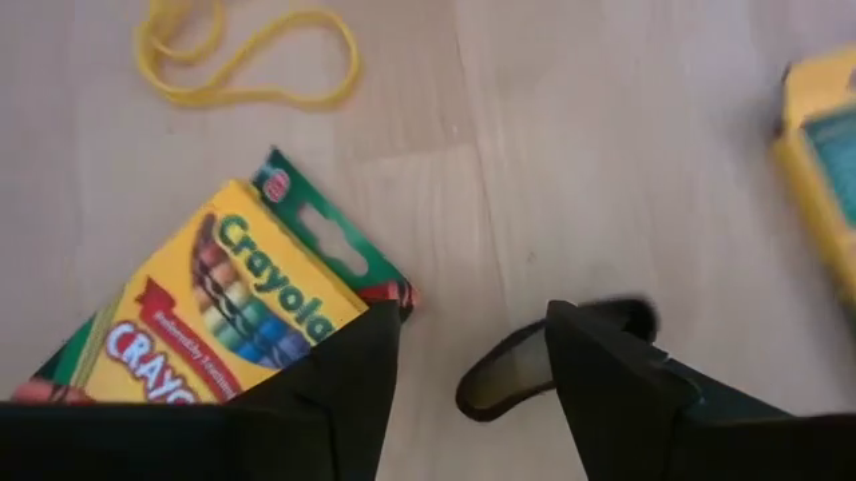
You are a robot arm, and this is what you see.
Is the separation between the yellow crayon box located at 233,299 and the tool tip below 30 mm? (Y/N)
N
